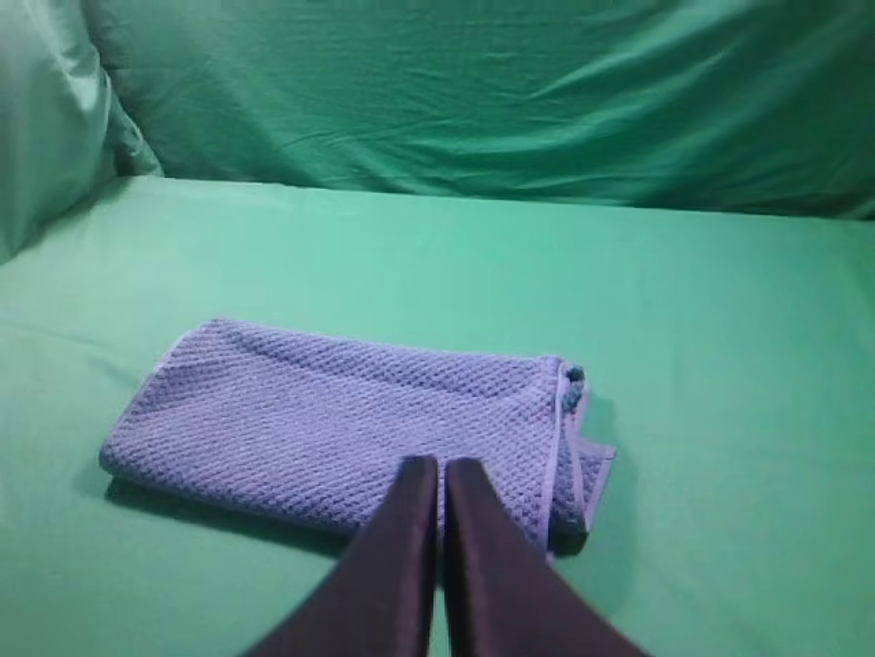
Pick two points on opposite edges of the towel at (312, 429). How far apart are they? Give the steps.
Physical size: about 43.0 cm
Opposite edges: (127, 408), (609, 463)
Apparent size = sqrt((609 - 127)^2 + (463 - 408)^2) = 485 px
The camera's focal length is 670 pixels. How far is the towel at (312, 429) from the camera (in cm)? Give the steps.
Depth = focal length * physical size / apparent size = 670 * 43.0 / 485 = 59.4 cm
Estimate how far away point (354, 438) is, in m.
0.58
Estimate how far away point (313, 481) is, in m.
0.55
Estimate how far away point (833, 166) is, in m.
0.76
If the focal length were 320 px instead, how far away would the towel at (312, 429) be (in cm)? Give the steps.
Depth = focal length * physical size / apparent size = 320 * 43.0 / 485 = 28.4 cm
